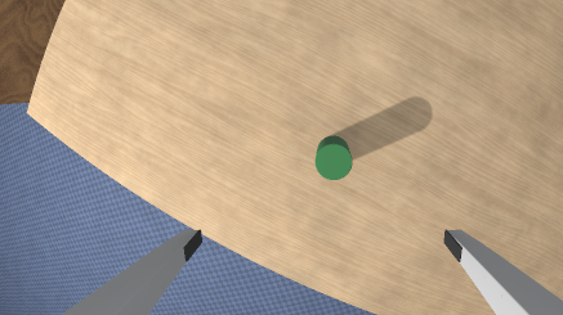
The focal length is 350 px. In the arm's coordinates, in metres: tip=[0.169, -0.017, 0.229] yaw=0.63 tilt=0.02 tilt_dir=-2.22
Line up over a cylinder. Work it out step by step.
Cylinder: pixel (333, 158)
Where the gripper would land: (327, 131)
Offset right in the image ≈ 0.006 m
Offset up in the image ≈ -0.021 m
Image right, in the arm's axes = (cos(yaw), sin(yaw)) = (cos(0.63), sin(0.63)) = (0.808, 0.589)
Image up, in the arm's axes = (-sin(yaw), cos(yaw)) = (-0.589, 0.808)
Move = offset right × image right + offset up × image up = 0.006 × (0.808, 0.589) + (-0.021) × (-0.589, 0.808) = (0.017, -0.013) m
Goal = tip + move = (0.169, -0.017) + (0.017, -0.013) = (0.186, -0.030) m
Distance to move = √(0.017² + (-0.013)²) = 0.021 m
Lined up already (within 0.02 m)? 0.021 ≥ 0.02, so no
